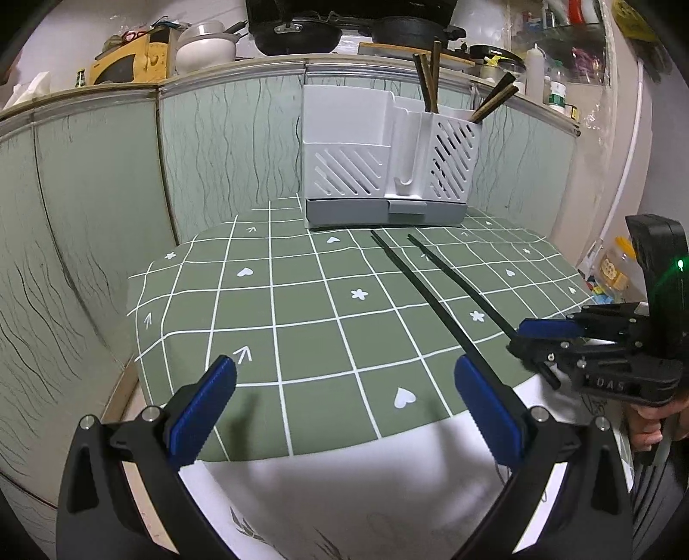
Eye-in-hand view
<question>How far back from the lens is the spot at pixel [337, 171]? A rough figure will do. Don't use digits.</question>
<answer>twenty-nine centimetres</answer>
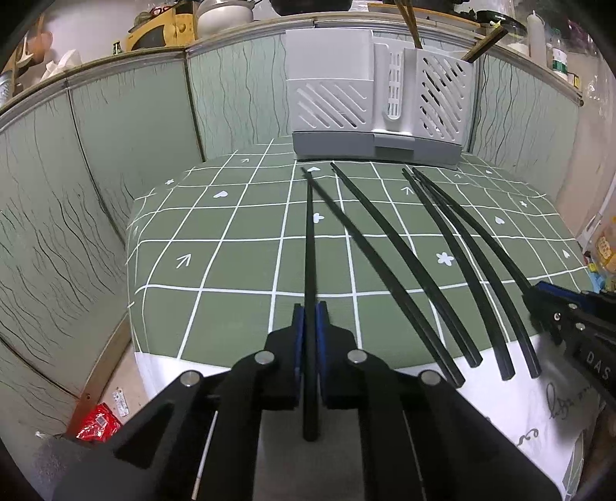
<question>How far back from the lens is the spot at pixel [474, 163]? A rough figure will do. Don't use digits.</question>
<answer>thirty-one centimetres</answer>
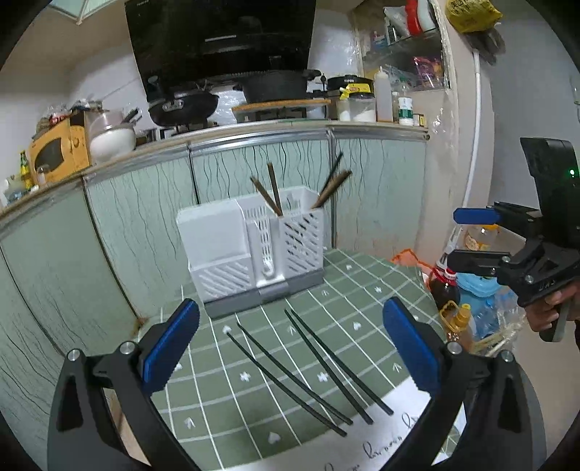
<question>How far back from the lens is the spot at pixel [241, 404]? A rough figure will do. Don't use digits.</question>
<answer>twenty-three centimetres</answer>
